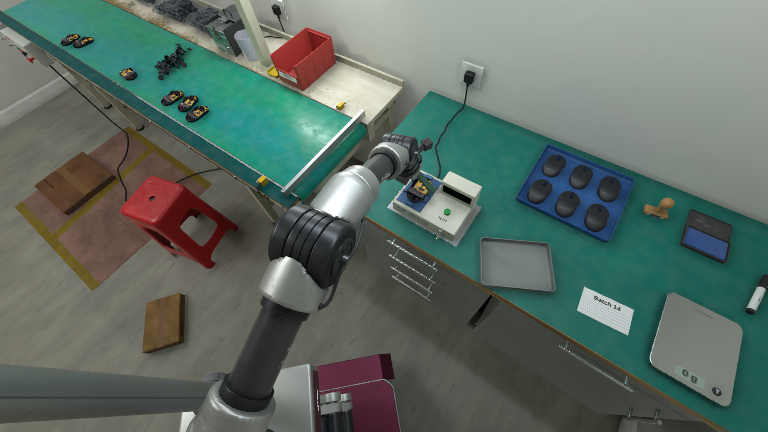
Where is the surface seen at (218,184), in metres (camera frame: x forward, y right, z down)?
(2.128, -1.110, -0.211)

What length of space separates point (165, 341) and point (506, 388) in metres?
1.66

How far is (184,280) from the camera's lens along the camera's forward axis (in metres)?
1.80

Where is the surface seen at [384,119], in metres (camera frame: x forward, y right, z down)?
(1.447, 0.002, -0.440)

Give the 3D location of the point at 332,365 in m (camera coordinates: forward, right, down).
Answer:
(1.347, -0.219, 0.635)

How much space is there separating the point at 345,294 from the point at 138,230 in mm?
1399

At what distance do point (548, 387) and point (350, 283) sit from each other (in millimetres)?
1051

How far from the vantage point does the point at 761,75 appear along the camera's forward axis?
72.3cm

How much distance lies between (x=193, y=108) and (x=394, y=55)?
90.3 centimetres

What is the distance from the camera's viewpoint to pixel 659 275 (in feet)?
2.93

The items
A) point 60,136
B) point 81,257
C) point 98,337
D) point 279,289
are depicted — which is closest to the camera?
point 279,289

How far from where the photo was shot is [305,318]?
0.46m

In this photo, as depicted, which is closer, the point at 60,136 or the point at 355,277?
the point at 355,277

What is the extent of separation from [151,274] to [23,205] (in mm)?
1207

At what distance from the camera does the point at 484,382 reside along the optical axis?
1.45m

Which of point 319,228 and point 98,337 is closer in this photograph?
point 319,228

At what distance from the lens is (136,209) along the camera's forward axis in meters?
1.49

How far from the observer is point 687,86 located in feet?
2.68

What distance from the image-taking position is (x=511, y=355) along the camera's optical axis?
4.591ft

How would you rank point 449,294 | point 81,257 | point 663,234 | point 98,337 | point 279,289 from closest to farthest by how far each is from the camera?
point 279,289 → point 663,234 → point 449,294 → point 98,337 → point 81,257

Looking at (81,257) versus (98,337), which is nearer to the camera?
(98,337)

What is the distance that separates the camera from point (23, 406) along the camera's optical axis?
12.41 inches

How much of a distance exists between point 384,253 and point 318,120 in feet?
2.04
